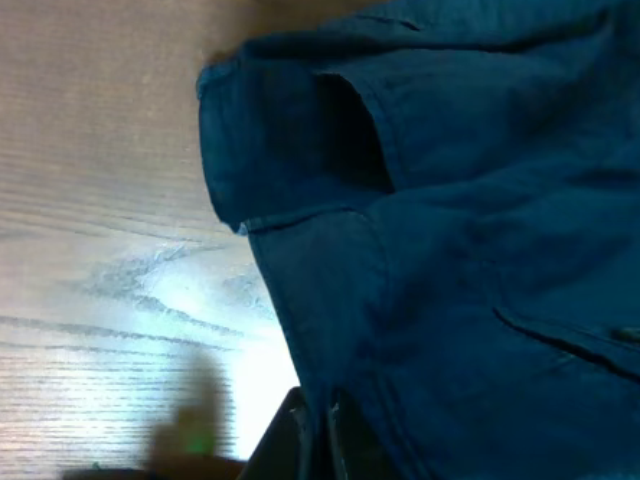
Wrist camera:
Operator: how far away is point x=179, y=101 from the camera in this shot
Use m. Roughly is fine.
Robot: I'd estimate 0.35 m.
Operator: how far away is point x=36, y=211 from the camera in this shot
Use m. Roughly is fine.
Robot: I'd estimate 0.34 m.
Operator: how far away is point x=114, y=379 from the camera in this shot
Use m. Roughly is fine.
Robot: I'd estimate 0.37 m.
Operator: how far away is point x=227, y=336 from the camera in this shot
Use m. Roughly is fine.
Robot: I'd estimate 0.38 m.
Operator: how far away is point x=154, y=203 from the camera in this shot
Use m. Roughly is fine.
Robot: I'd estimate 0.35 m.
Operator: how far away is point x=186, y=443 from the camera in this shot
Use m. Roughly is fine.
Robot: I'd estimate 0.39 m.
